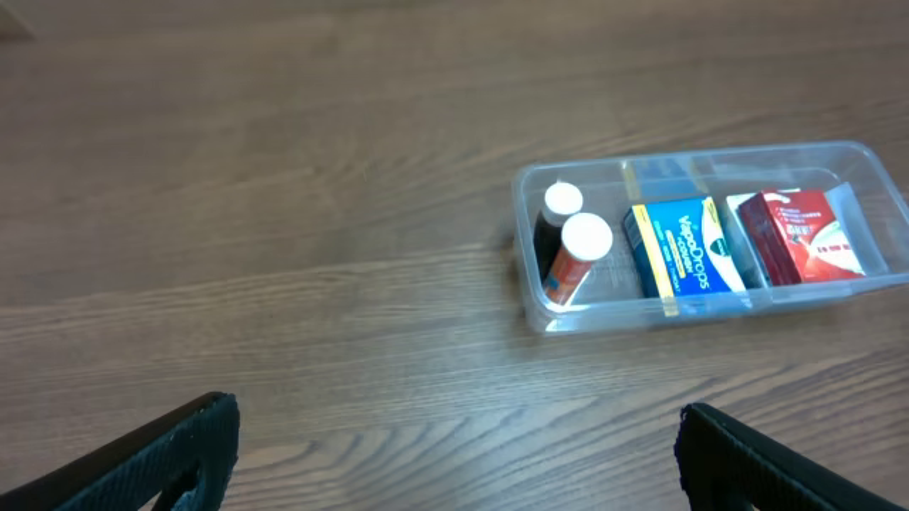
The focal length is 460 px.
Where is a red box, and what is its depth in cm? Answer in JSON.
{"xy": [793, 227], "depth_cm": 38.7}
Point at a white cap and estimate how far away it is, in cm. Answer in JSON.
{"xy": [585, 232], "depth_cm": 31.8}
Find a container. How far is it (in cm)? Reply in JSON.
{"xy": [838, 168], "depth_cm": 41.4}
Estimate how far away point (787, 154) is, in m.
0.402
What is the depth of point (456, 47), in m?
0.585
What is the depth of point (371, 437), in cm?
39.0
